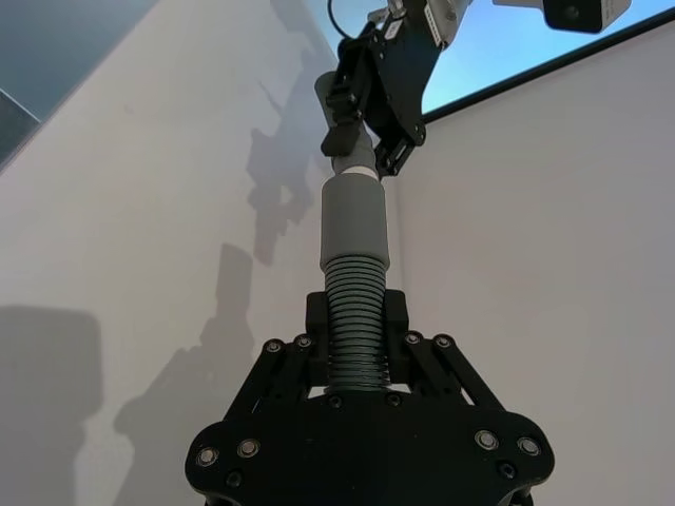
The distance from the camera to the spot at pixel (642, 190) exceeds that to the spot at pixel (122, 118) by 34.9 centimetres.
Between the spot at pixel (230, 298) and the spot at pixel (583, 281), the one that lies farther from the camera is the spot at pixel (583, 281).
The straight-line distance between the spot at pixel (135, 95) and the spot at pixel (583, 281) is 61.1 centimetres.
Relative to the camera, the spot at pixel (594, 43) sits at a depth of 81.5 centimetres.
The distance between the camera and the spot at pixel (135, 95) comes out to 29.2 centimetres.
